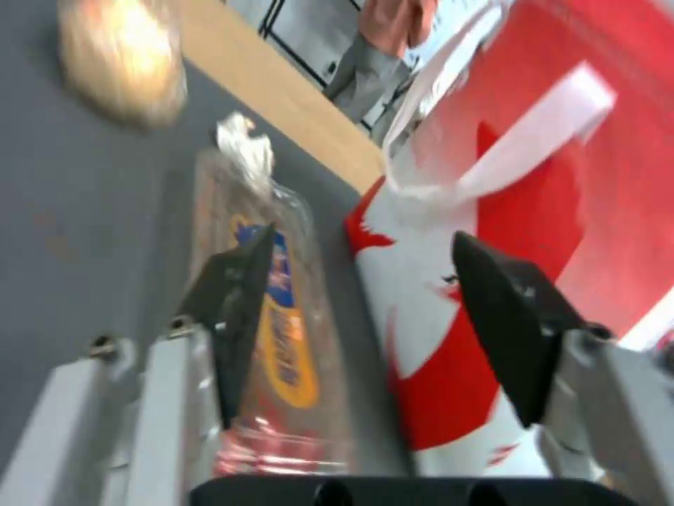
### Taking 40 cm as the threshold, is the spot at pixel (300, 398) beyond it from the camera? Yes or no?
no

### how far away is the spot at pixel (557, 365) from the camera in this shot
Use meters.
Close to 0.084 m.

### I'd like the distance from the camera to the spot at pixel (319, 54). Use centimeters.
The spot at pixel (319, 54) sits about 310.3 cm away.

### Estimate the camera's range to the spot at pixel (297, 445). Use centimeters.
Around 19.5 cm.

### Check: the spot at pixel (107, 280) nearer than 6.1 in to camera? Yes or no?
no

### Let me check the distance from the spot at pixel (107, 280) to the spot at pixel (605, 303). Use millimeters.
Best guess: 296 mm.

